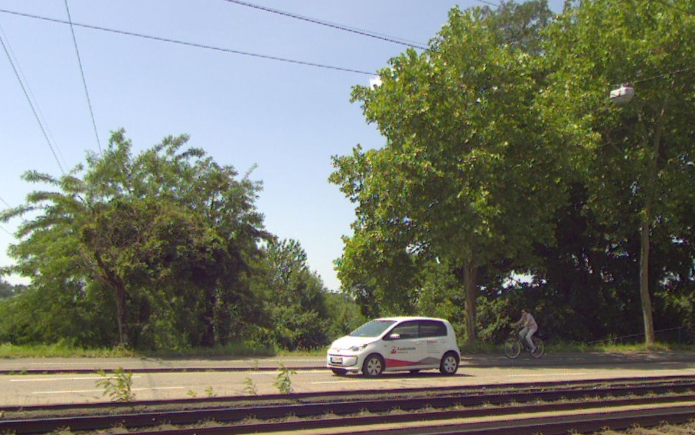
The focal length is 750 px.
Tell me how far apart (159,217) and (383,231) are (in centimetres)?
792

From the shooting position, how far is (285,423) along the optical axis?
31.1 feet

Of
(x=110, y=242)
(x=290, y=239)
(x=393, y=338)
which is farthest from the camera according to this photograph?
(x=290, y=239)

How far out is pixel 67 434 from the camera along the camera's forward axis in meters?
8.01

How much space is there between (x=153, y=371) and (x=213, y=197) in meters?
25.2

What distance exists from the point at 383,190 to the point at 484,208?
3478 mm

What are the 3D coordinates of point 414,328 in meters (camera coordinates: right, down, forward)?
(1.70, 2.77, 19.38)

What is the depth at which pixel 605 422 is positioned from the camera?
10.4 metres

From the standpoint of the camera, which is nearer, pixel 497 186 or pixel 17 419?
pixel 17 419

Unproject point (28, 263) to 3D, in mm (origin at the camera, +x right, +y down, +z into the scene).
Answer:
(-14985, 2065, 34603)

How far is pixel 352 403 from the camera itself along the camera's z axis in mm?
11826

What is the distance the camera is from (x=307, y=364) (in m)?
19.8

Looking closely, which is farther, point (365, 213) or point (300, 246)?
point (300, 246)

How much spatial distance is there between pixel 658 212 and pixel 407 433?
25.9m

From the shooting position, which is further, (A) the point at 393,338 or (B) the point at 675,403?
(A) the point at 393,338

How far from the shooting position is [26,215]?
123 ft

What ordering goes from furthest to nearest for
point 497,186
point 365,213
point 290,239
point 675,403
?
point 290,239 > point 365,213 > point 497,186 > point 675,403

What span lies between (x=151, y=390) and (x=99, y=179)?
27.5m

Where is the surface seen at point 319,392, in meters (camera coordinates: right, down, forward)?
(-0.47, 2.80, 12.35)

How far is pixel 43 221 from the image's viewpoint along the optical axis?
3803 cm

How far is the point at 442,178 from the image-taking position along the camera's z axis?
2611 cm

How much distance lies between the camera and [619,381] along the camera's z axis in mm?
15626

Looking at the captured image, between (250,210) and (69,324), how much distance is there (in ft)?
39.8
